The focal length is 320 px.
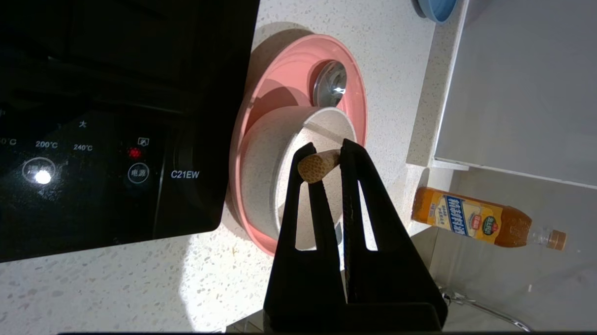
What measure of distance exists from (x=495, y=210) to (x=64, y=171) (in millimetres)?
653

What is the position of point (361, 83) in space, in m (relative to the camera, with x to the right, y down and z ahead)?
(0.063, -0.086, 0.328)

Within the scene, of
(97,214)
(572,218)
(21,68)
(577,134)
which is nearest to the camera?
(21,68)

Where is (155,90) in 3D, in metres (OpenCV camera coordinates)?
(-0.082, -0.045, 0.183)

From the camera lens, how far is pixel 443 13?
19.84 inches

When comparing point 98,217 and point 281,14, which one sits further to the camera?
point 281,14

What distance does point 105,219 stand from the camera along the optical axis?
0.580 feet

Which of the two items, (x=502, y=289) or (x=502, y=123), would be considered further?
(x=502, y=289)

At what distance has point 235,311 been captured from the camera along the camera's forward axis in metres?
0.29

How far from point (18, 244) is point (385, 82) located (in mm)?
414

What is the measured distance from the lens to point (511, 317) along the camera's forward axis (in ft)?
3.29

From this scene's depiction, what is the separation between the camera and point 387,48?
425 mm

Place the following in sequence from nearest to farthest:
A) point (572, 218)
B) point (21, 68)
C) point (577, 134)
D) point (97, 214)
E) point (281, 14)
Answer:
point (21, 68), point (97, 214), point (281, 14), point (577, 134), point (572, 218)

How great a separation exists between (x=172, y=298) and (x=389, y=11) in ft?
1.31

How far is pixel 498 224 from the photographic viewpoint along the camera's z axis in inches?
23.39

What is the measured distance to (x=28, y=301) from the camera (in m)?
0.16

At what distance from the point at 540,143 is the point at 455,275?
759 mm

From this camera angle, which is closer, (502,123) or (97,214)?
(97,214)

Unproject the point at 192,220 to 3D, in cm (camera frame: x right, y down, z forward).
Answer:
(-7.5, 3.7, 22.4)

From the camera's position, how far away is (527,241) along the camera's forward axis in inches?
22.69

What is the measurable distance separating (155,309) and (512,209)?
2.044ft

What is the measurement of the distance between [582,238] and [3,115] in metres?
1.24

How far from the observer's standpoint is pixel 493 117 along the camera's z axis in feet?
1.69
